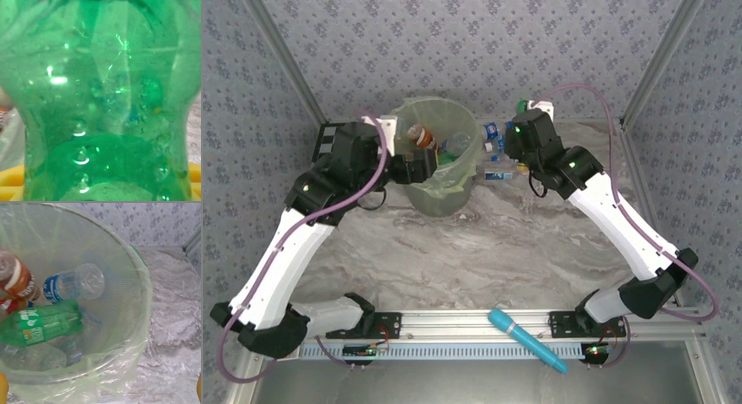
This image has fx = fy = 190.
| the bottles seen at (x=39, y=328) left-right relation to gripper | Left |
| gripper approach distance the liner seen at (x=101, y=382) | 2.6 inches |
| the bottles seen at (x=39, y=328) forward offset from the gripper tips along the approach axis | 7.2 inches |
